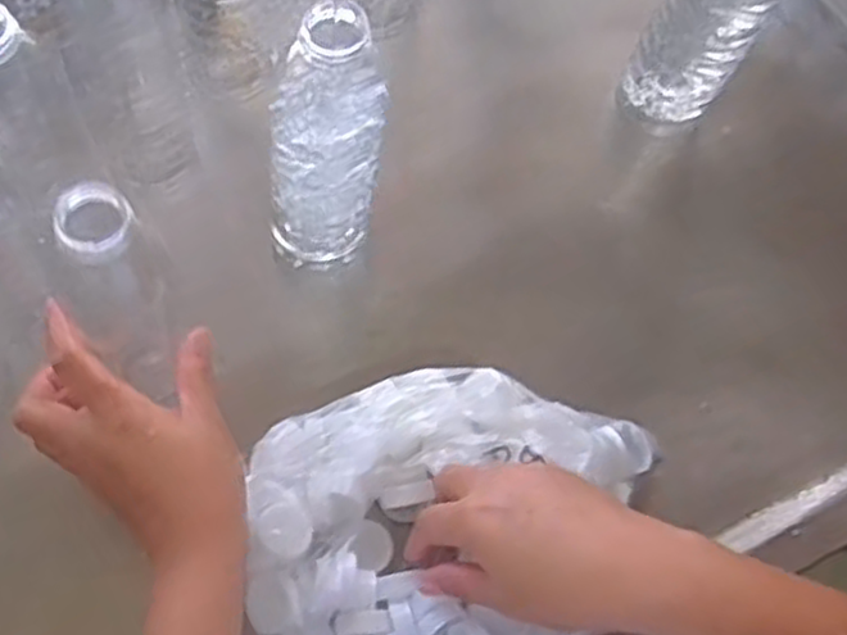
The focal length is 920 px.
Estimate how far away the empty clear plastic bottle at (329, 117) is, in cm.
49.8
